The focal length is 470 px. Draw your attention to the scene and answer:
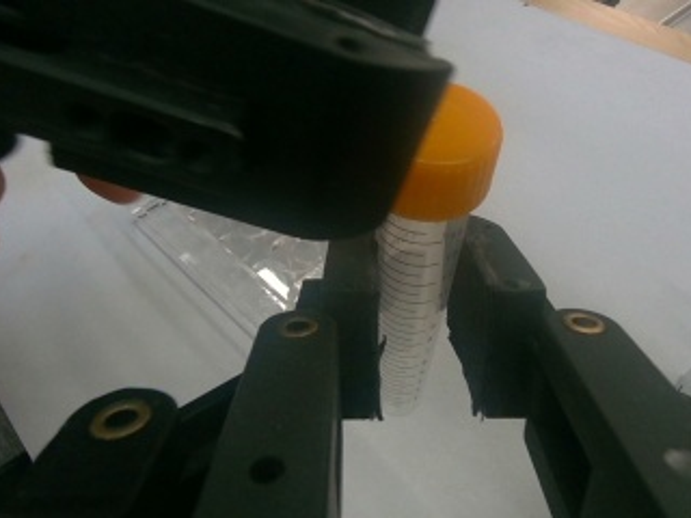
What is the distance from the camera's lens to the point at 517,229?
0.258 metres

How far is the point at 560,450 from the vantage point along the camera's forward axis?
68mm

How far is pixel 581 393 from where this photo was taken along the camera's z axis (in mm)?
58

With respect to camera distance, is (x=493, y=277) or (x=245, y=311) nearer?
(x=493, y=277)

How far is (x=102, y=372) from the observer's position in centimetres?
21.8

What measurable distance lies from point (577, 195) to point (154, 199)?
249 millimetres

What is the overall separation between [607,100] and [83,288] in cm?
36.2

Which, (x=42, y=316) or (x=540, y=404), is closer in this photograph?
(x=540, y=404)

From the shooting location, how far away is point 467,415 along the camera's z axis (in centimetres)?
19.5

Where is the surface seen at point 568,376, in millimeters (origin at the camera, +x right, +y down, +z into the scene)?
(31, 16, 62)

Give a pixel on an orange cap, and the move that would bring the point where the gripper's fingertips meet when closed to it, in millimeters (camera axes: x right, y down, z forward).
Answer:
(450, 147), offset (-4, -23, -53)

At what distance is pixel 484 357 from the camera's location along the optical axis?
0.078 metres

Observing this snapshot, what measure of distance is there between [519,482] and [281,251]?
157 millimetres

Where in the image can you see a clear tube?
(413,314)

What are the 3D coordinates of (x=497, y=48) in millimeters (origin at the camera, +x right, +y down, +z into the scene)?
(127, -176, 382)

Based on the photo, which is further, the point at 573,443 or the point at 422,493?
the point at 422,493

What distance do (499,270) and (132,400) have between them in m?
0.057

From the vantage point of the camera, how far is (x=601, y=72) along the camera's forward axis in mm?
356

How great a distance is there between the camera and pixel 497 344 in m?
0.076
